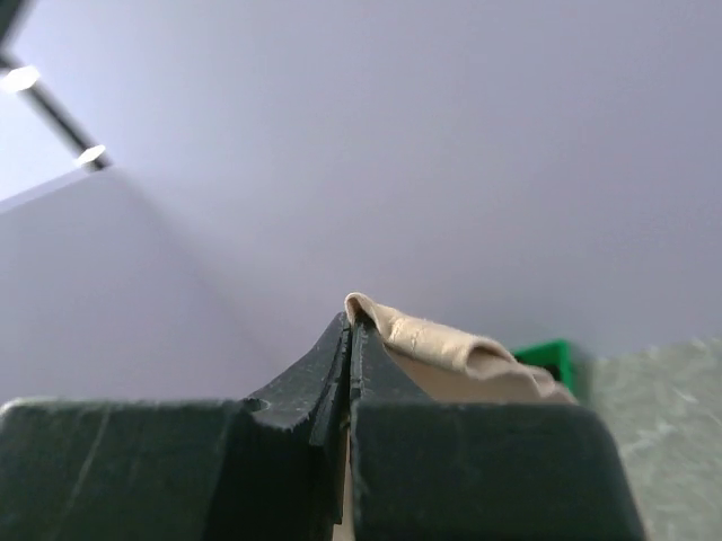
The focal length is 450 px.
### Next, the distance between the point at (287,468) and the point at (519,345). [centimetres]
97.1

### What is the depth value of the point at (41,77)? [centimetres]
102.7

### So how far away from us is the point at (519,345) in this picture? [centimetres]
95.3

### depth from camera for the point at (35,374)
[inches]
32.2

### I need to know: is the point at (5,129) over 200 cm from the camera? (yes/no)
No

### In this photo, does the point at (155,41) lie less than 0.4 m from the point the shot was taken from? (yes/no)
No

